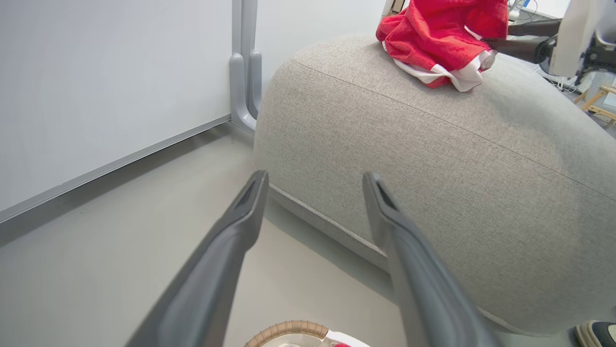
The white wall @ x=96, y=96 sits 36.1 cm from the camera.
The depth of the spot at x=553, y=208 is 23.7 cm.
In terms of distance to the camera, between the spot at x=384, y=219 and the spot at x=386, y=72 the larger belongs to the spot at x=386, y=72.
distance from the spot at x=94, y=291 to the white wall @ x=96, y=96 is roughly 29.9 cm
